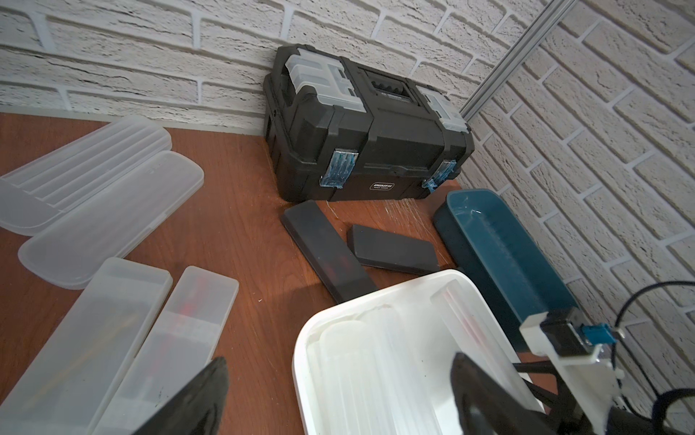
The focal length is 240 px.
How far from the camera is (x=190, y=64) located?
0.398 m

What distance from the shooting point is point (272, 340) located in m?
0.327

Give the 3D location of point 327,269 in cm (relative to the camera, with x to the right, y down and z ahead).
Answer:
(-2.4, 6.6, 38.9)

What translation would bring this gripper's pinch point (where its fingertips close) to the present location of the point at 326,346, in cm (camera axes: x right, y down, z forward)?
(-2.0, 9.8, 22.5)

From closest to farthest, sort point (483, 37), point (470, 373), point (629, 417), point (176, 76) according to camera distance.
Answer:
point (470, 373)
point (629, 417)
point (176, 76)
point (483, 37)

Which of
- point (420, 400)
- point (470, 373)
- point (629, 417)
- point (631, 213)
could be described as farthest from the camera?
point (631, 213)

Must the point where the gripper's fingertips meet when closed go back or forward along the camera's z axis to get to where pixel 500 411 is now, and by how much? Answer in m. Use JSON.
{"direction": "back", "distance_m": 0.029}

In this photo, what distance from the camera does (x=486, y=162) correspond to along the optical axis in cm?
74.7

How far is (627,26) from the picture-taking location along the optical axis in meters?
0.494

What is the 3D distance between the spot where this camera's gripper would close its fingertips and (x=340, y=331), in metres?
0.252

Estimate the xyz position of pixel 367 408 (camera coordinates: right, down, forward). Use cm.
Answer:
(3.2, 21.6, 30.7)

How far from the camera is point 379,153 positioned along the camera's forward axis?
41.6cm

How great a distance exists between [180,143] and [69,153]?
13.8 centimetres

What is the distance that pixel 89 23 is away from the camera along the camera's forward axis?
321mm

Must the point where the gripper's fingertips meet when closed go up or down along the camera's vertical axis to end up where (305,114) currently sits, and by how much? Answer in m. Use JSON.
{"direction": "up", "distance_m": 0.193}

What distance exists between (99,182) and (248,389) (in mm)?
330

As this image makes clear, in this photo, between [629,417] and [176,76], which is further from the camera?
[176,76]

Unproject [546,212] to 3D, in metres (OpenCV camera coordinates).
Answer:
(0.529, -0.029, 0.629)

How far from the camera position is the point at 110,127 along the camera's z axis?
1.286ft

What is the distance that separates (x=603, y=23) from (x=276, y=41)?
2.256 feet

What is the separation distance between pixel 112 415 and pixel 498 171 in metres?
0.893

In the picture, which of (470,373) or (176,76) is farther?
(176,76)

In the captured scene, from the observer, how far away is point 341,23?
446 millimetres

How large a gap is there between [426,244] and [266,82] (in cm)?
42.7

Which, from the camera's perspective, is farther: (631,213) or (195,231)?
(631,213)

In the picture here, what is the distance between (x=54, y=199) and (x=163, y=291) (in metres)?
0.176

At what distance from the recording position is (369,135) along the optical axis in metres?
0.377
